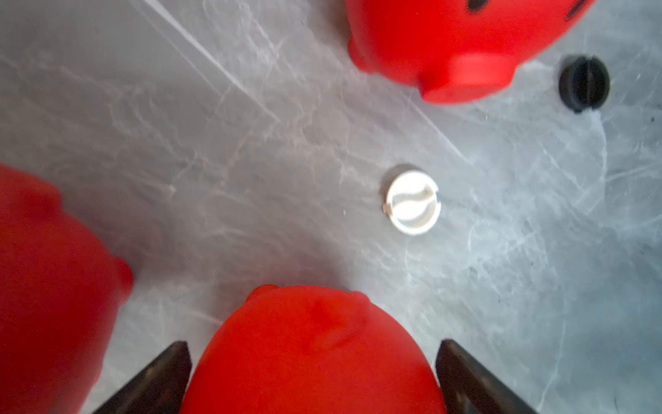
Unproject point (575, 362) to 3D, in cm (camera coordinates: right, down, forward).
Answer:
(18.0, 10.8, 20.1)

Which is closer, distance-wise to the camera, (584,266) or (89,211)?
(89,211)

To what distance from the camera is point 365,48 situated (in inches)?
4.70

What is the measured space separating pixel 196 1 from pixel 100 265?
13.7 centimetres

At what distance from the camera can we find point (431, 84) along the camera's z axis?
113 millimetres

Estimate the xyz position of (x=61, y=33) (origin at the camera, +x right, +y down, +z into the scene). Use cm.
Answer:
(-14.0, -8.5, 12.5)

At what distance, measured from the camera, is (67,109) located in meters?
0.126

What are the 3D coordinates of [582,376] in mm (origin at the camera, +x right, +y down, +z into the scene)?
(187, 119, 202)

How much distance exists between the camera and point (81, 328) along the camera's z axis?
8.4cm

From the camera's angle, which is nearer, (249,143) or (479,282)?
(249,143)

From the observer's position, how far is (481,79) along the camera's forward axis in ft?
0.348

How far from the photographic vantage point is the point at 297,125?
0.153 metres

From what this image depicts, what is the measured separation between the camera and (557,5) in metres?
0.091

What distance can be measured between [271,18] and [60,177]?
0.141m

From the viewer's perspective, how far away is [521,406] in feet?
0.223

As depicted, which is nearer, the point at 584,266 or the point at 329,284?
the point at 329,284

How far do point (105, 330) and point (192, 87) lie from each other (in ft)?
0.388

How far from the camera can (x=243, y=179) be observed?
0.479 ft

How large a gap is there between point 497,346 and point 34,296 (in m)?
0.243

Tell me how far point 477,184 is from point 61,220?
8.66 inches
